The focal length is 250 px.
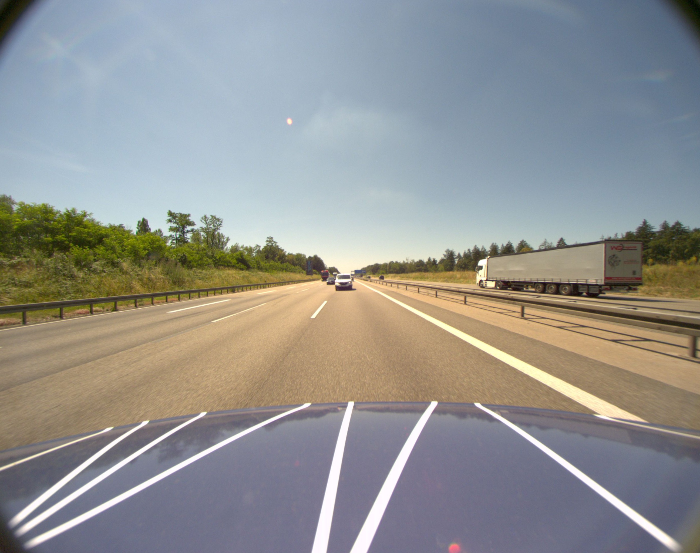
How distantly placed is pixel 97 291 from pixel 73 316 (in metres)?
4.45

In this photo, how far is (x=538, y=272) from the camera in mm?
22073

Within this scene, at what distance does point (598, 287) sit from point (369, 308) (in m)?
17.0

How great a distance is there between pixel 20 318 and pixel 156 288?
1019 cm

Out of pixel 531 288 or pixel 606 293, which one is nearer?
pixel 606 293

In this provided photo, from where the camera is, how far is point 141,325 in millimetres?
9554

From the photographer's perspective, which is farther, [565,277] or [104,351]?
[565,277]

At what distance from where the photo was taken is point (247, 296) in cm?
2193

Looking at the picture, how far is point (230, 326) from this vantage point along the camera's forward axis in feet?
28.8

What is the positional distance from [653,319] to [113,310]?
68.7 feet

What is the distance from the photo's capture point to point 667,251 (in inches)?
572

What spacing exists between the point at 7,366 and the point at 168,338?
2802mm

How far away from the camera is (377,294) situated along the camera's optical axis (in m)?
19.1

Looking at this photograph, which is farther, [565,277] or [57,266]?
[565,277]

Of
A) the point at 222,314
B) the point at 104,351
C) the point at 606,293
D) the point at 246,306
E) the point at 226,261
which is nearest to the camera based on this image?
the point at 104,351

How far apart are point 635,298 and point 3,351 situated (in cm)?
2835

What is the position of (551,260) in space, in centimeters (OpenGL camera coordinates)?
(1688, 158, -2072)

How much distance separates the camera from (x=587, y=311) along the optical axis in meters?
5.39

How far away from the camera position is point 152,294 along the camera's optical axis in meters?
16.8

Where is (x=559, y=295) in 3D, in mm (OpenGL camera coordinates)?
(15608, -1214, -18441)

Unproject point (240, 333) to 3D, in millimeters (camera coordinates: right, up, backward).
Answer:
(-3449, -1669, -7648)

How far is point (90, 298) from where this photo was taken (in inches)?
578

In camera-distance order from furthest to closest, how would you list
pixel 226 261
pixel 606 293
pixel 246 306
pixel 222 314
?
pixel 226 261, pixel 606 293, pixel 246 306, pixel 222 314
